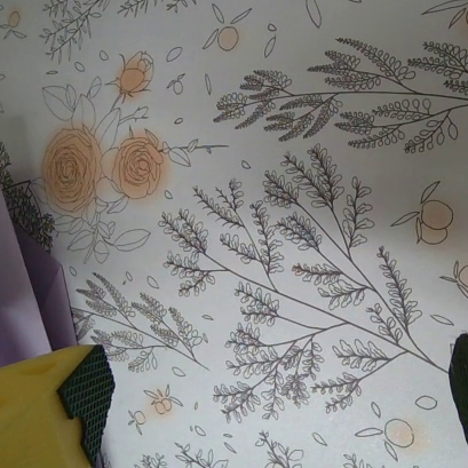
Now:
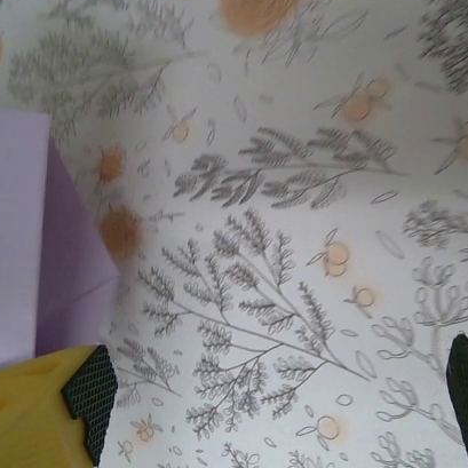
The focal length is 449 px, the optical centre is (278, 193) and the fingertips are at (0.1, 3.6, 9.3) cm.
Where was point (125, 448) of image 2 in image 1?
[136, 418]
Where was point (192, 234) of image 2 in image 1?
[236, 172]
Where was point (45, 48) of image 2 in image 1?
out of view
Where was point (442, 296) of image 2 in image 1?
out of view
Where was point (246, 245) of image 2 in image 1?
[308, 193]
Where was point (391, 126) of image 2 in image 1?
out of view
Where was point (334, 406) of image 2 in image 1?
[411, 408]
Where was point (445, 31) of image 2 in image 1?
out of view
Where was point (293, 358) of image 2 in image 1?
[360, 342]
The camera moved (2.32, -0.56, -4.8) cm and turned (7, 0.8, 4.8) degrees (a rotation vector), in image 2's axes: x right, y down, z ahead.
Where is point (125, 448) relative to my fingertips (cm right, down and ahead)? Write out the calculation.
Match in image 1: (136, 418)
Lens distortion: small
Without the rotation = (136, 418) rotated by (-7, -0.8, -4.8) degrees = (141, 505)
Shift in y = 505 - 448 = 57 px
Pixels from centre = 505 - 193 = 312 px
Depth = (focal length * move down - pixels from centre * move ahead) / shift = (449 * (-0.56) - 312 * (-4.8)) / 57 = (-251.44 - (-1497.6)) / 57 = 1246.16 / 57 = 21.9 cm
Right of the camera: about -7.6 cm
Down from the camera: about 12.6 cm
Offset = (right, down, depth) - fingertips = (-7.6, 12.6, 21.9) - (0.1, 3.6, 9.3) = (-7.7, 9.0, 12.6) cm
Between the fingers? no
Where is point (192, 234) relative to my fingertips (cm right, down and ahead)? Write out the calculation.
Match in image 1: (236, 172)
Lens distortion: small
Without the rotation = (236, 172) rotated by (-7, -0.8, -4.8) degrees = (230, 231)
Shift in x = 230 - 192 = 38 px
Pixels from centre = 230 - 278 = -48 px
Depth = (focal length * move right - pixels from centre * move ahead) / shift = (449 * 2.32 - (-48) * (-4.8)) / 38 = (1041.68 - 230.4) / 38 = 811.28 / 38 = 21.3 cm
Right of the camera = (x - centre x) * depth / focal length = (192 - 278) * 21.3 / 449 = -4.1 cm
Down from the camera = (y - centre y) * depth / focal length = (234 - 193) * 21.3 / 449 = 1.9 cm
Offset = (right, down, depth) - fingertips = (-4.1, 1.9, 21.3) - (0.1, 3.6, 9.3) = (-4.2, -1.7, 12.0) cm
Between the fingers? no
